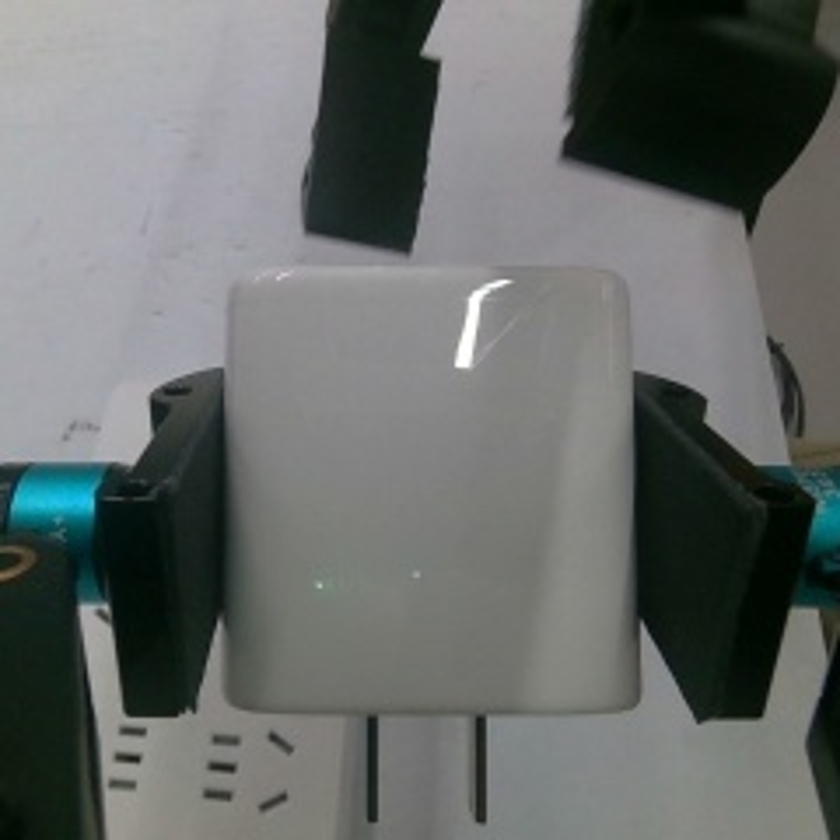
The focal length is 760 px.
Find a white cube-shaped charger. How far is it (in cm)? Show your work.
Position in the image: (428, 383)
Edge pixels: (229, 490), (631, 490)
Size in pixels = 631 − 229 = 402 px
Real size ≈ 4.2 cm
Distance = focal length × real size / size in pixels = 760 × 4.2 / 402 = 7.9 cm
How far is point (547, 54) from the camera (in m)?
0.338
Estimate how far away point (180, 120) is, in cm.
34.4
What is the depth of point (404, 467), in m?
0.078
